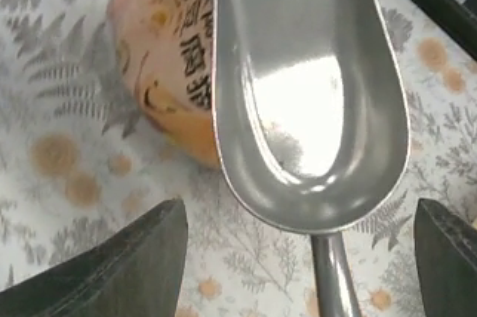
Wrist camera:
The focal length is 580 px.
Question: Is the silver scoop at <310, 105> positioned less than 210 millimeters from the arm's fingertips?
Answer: Yes

